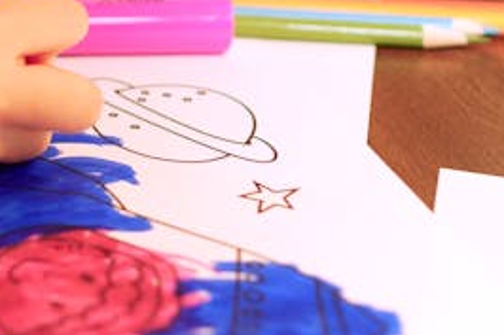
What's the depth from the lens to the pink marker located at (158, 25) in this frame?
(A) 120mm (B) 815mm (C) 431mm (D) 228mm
C
